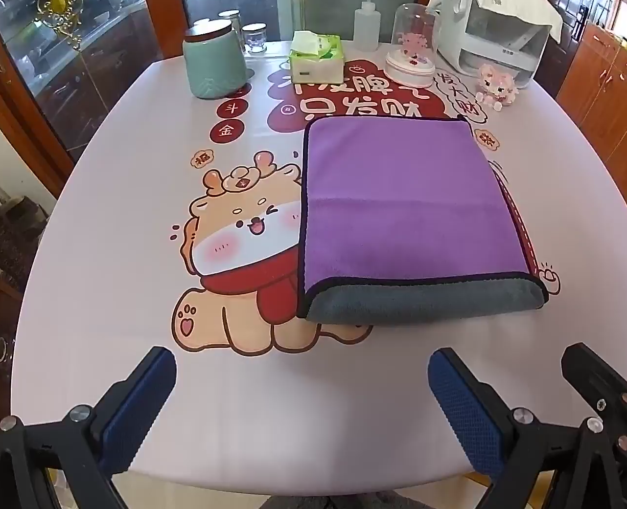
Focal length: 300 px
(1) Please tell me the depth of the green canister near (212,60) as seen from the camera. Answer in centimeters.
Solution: 41.5 centimeters.
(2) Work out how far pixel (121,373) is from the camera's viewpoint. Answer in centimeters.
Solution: 25.5 centimeters.
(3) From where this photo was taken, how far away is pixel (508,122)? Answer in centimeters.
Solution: 47.6 centimeters.
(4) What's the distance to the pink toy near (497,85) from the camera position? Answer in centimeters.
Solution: 45.5 centimeters.
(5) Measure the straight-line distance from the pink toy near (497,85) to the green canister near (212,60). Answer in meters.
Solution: 0.543 meters.
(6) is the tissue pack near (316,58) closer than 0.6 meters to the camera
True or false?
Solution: True.
